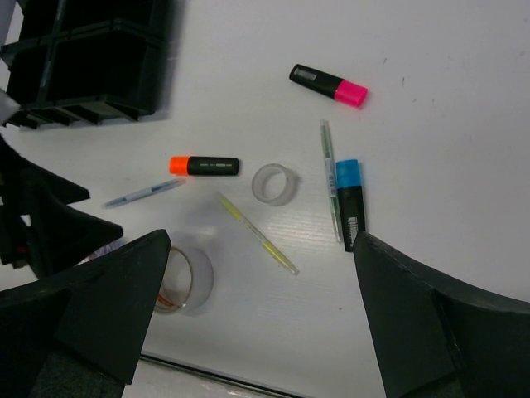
How far forward is the pink-ended marker located at (344, 91), measured from the fingertips along where the gripper points (inches)? No need to be exact. Leave out the unit. Answer: 11
Report the distance the blue-ended marker located at (170, 184) lies ahead of the fingertips along the gripper's heading. I need it in inches. No need to be exact. Leave out the unit. Answer: 9
Is the blue-ended marker located at (170, 184) on the left or right of the gripper as seen in the photo? Answer: left
What lateral offset separates the pink-ended marker located at (344, 91) from the gripper's fingertips (inches)? No need to be exact. Answer: right by 4
